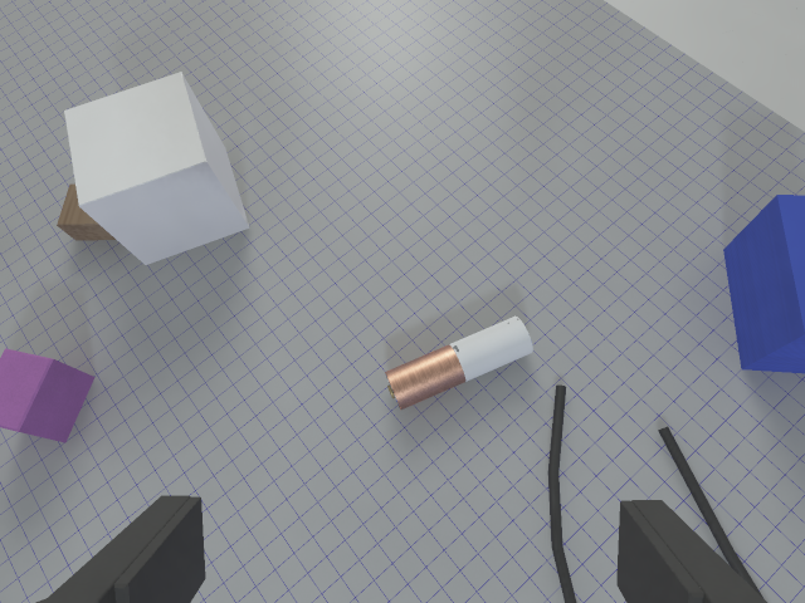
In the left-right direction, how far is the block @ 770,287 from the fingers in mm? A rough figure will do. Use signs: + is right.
+146
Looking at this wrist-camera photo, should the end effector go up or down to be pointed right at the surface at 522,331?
up
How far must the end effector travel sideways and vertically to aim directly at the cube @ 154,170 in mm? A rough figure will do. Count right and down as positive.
-115, -94
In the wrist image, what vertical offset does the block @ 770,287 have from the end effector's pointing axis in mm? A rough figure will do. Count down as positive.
-44
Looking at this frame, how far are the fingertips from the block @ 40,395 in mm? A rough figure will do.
195
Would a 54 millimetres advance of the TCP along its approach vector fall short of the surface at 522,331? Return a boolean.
True
